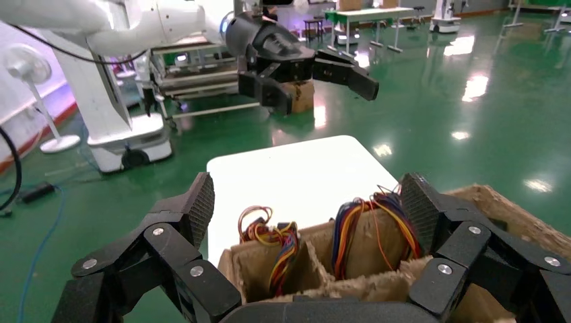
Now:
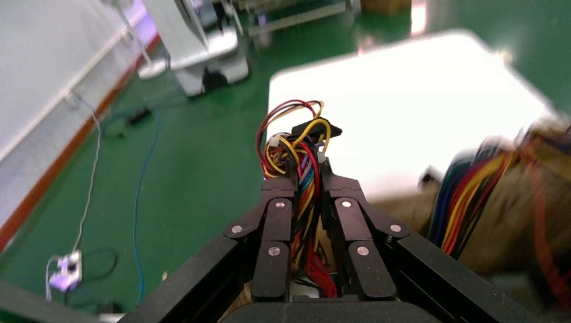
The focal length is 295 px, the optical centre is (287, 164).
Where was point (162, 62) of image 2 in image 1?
[73, 136]
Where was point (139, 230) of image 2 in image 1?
out of view
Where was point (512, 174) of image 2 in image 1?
[366, 212]
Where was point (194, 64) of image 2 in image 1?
[115, 142]
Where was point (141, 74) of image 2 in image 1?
[44, 146]
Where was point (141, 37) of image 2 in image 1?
[49, 110]
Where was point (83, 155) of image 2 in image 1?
out of view
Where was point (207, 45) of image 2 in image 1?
[132, 125]
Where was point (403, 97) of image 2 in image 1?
[312, 178]
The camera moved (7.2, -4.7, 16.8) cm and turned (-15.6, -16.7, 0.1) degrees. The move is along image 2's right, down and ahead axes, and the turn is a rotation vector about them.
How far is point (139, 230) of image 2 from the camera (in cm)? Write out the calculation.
In image 1: out of view, so can't triangulate
Estimated depth ≈ 168.4 cm
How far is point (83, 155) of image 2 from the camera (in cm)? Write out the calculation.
In image 1: out of view, so can't triangulate
Estimated depth ≈ 240.8 cm
